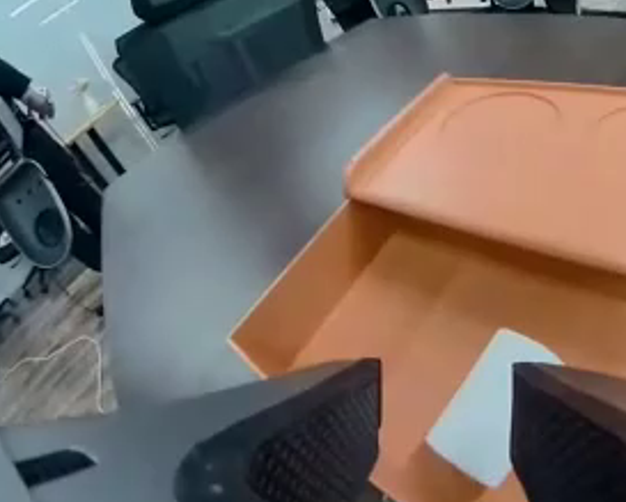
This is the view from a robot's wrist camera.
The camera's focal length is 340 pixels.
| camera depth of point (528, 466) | 81 mm. |
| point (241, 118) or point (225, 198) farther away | Point (241, 118). |
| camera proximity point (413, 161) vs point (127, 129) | Point (413, 161). |
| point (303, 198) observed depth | 374 mm. |
